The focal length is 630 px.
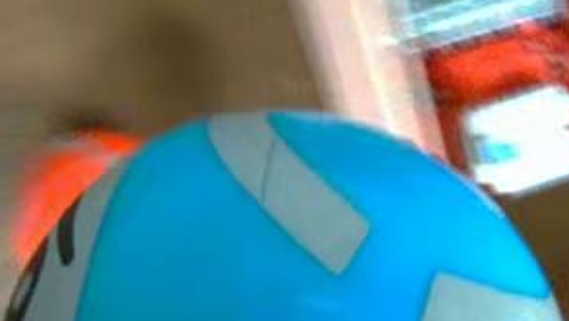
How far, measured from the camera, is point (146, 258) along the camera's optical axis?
62 millimetres

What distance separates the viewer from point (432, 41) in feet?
0.663

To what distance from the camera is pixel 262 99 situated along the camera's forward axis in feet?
0.875

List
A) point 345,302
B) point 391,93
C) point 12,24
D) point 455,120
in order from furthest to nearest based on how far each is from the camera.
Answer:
point 12,24 → point 455,120 → point 391,93 → point 345,302

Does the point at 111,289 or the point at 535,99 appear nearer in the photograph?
the point at 111,289

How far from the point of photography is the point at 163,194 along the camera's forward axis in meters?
0.066

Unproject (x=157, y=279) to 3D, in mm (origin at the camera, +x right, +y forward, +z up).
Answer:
(-12, 60, -11)

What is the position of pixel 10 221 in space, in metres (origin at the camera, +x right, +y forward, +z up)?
(-0.110, 0.253, -0.025)

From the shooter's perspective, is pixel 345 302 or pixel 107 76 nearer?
pixel 345 302

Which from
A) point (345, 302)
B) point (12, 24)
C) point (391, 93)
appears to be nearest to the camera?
point (345, 302)

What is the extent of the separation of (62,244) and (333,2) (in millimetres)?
164

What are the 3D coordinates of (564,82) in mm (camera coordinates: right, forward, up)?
(92, 205, 26)

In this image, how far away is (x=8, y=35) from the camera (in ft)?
0.815

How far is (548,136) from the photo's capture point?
0.187 meters

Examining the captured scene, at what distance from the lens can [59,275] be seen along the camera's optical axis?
66 millimetres

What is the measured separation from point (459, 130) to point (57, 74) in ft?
0.507

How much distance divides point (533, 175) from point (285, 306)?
154 millimetres

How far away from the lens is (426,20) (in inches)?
7.94

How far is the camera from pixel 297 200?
2.51 inches

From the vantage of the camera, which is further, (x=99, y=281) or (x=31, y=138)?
(x=31, y=138)
